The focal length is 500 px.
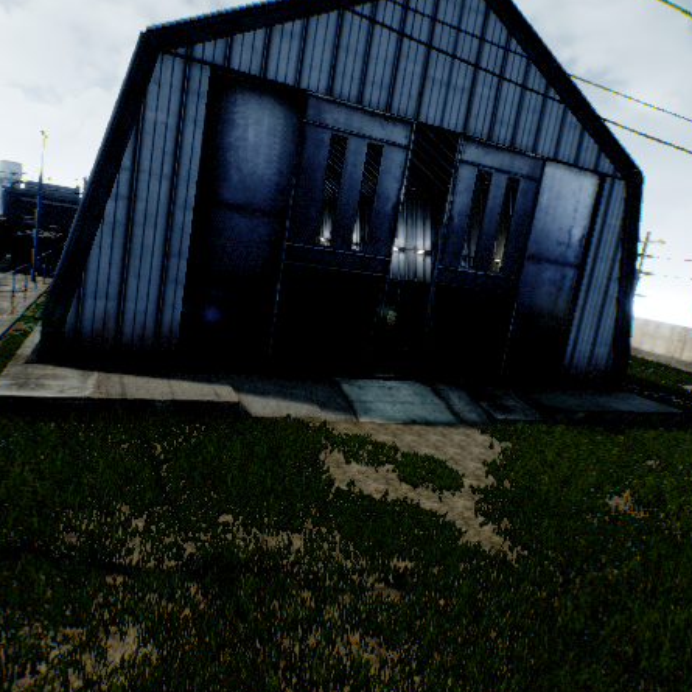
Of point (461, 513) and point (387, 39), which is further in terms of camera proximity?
point (387, 39)

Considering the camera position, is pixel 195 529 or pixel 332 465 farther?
pixel 332 465

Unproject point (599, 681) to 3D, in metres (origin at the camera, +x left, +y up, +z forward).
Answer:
(-3.56, -4.73, 7.73)

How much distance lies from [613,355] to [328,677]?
2522 cm

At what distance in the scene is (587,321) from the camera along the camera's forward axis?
85.7 feet

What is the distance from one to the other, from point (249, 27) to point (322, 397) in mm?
13159

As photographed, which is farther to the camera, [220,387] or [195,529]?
[220,387]

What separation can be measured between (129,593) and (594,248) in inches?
978

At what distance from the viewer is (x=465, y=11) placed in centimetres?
1922

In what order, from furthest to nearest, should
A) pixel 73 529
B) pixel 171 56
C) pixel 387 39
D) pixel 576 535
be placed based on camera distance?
pixel 387 39
pixel 171 56
pixel 576 535
pixel 73 529

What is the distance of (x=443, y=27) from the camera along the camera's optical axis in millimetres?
19000

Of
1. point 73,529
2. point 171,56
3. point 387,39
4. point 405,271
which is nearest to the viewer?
point 73,529

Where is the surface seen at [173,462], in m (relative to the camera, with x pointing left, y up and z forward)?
(4.10, -2.69, 11.65)

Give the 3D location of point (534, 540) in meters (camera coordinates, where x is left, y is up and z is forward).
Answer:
(-4.06, -4.19, 11.57)

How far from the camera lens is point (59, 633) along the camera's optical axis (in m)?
6.99

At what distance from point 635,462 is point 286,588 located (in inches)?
570

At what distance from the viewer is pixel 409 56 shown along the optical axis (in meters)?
18.7

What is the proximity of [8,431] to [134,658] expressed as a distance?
806 cm

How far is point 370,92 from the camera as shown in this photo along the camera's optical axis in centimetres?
1841

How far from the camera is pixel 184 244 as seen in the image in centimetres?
1694

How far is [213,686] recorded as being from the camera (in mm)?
6417

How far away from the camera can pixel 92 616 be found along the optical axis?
23.7 ft

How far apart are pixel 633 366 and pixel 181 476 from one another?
40656 mm
